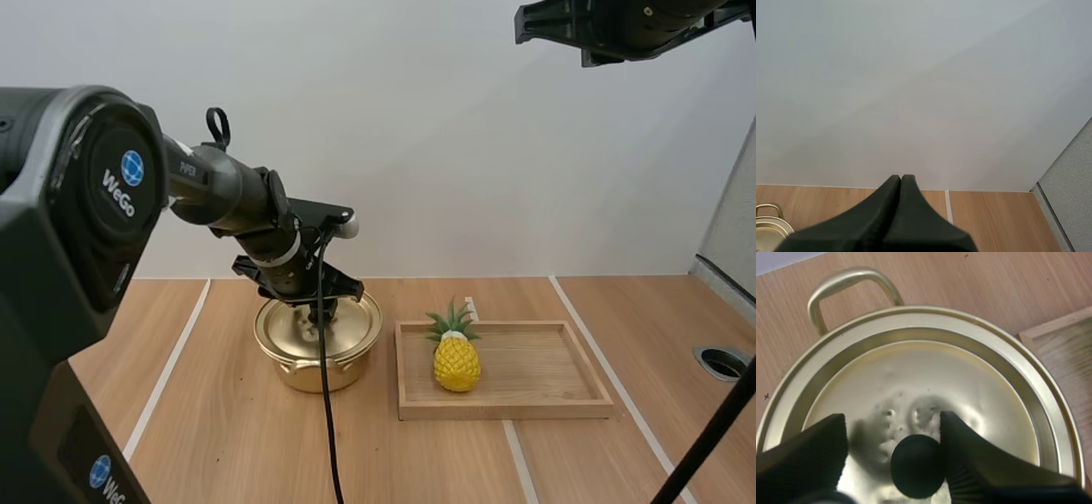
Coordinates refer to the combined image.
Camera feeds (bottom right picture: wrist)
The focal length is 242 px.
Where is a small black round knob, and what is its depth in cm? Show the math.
Position in the image: (917, 466)
Edge pixels: (918, 435), (918, 498)
Span in pixels = 498 − 435 = 63 px
Physical span ≈ 2.9 cm
Depth = focal length × physical span / span in pixels = 242 × 2.9 / 63 = 11.1 cm
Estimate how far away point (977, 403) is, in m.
0.134
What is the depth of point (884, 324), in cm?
13.9
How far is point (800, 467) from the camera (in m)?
0.084
